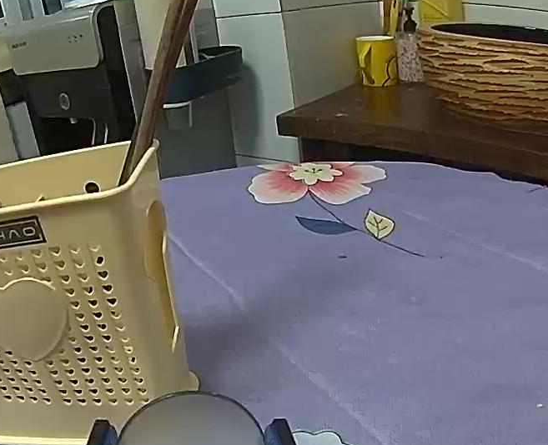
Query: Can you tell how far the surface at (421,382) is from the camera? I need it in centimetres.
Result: 29.0 cm
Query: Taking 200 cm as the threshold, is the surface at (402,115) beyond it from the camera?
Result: no
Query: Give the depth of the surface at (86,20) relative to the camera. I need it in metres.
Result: 0.759 m
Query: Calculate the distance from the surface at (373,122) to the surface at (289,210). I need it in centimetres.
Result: 36.0 cm
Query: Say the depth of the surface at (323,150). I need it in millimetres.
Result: 955 mm
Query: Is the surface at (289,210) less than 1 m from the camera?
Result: yes
